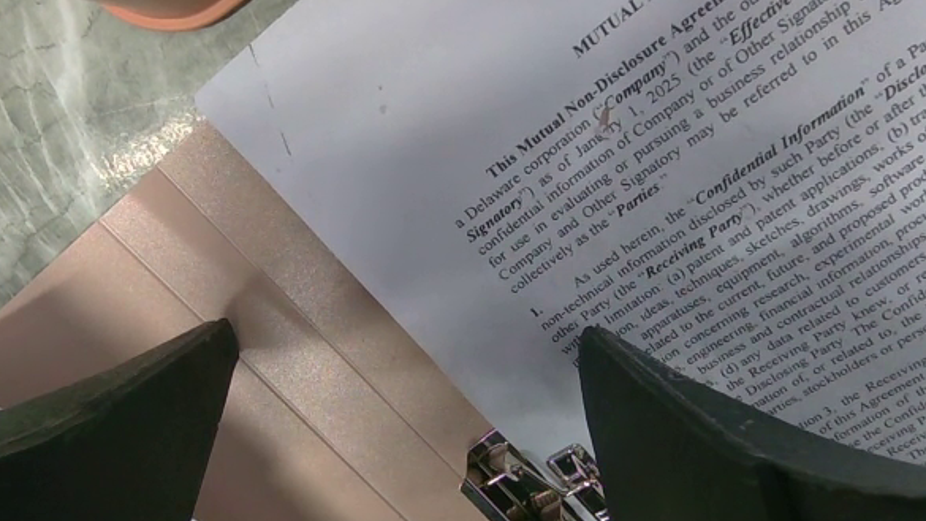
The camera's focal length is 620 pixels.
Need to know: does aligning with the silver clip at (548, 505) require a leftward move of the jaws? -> no
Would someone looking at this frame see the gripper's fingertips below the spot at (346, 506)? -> no
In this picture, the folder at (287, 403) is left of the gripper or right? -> left
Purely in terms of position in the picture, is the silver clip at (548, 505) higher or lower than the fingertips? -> lower
